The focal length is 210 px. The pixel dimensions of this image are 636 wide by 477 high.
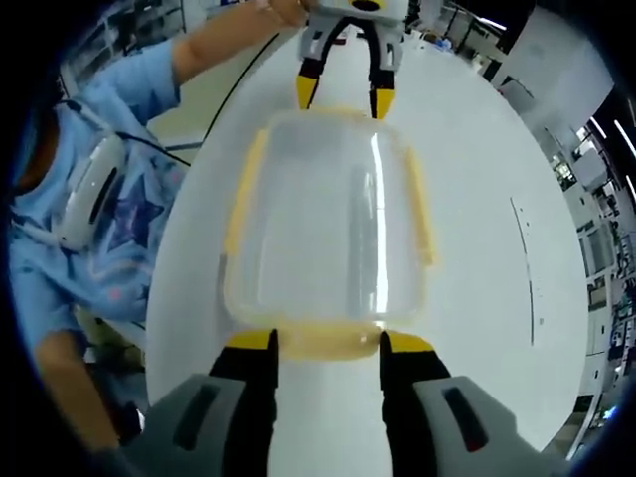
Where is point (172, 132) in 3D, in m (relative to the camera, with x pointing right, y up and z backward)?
(-0.500, 0.345, -0.458)

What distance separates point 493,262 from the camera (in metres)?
0.241

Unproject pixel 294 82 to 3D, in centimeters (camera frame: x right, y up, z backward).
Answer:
(-7.2, 32.5, -33.6)

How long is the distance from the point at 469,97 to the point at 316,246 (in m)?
0.772

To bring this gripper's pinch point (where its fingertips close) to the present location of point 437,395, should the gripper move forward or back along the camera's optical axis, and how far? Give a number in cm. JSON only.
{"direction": "back", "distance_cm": 8.0}

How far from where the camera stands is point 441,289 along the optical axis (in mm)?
216

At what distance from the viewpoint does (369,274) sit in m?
0.212

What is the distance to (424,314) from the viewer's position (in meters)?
0.204

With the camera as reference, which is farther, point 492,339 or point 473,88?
point 473,88

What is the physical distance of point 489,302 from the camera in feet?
0.715

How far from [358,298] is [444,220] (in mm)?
162

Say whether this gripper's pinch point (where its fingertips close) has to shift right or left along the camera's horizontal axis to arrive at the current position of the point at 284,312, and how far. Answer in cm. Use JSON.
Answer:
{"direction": "left", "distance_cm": 5.4}

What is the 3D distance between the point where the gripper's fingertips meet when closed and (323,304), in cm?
7.0

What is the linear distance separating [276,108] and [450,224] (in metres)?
0.326

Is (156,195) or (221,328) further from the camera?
(156,195)

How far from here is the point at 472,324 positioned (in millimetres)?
204

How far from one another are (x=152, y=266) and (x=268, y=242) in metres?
0.223

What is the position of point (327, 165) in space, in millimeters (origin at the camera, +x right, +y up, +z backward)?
(-3, 96, -256)

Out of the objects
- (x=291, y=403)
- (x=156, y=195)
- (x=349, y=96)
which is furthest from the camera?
(x=349, y=96)

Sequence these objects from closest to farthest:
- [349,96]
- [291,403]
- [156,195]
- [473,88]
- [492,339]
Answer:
[291,403], [492,339], [156,195], [349,96], [473,88]

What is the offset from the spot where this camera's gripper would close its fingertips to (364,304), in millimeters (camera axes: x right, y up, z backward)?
(23, -8, -72)

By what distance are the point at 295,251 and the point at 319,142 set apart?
158 millimetres

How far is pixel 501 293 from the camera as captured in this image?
0.225 m

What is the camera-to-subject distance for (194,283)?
0.184 metres

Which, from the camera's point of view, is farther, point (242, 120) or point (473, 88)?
point (473, 88)

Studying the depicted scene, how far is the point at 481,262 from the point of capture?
23.8 centimetres

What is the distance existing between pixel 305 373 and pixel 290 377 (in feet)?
0.049
